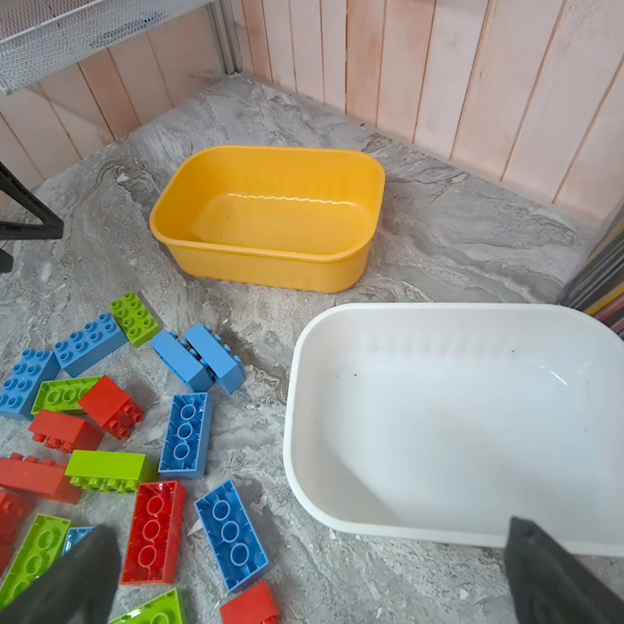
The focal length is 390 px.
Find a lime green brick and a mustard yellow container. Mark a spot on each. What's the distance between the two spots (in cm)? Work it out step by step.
Lime green brick: pixel (100, 471), depth: about 31.1 cm
Mustard yellow container: pixel (260, 214), depth: about 49.7 cm
Offset in the image plane: about 25.9 cm
Depth offset = 49.7 - 31.1 = 18.6 cm
Straight-line distance = sqrt(offset in the image plane^2 + depth offset^2) = sqrt(25.9^2 + 18.6^2) = 31.9 cm
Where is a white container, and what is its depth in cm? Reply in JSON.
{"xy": [468, 414], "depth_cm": 32.9}
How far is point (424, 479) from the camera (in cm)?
30.6
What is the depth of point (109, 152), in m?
0.63
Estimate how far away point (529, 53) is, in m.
0.42
